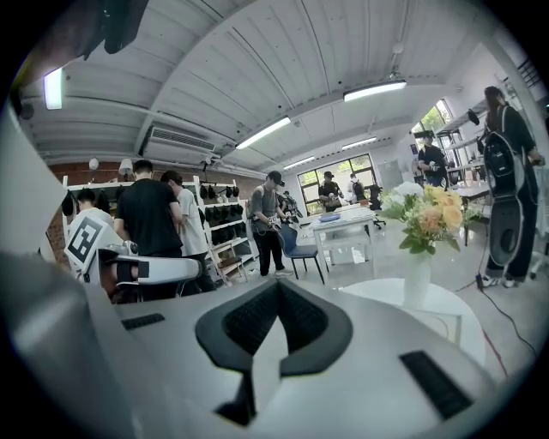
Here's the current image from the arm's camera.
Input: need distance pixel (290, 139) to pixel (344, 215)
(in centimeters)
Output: 290.2 centimeters
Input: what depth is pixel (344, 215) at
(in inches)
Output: 50.9 inches
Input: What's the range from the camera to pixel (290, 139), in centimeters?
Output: 324.6 centimeters
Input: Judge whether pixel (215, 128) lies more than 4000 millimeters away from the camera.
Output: nope
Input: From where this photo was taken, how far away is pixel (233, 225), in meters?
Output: 2.657 meters
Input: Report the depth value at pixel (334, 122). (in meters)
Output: 2.683 meters
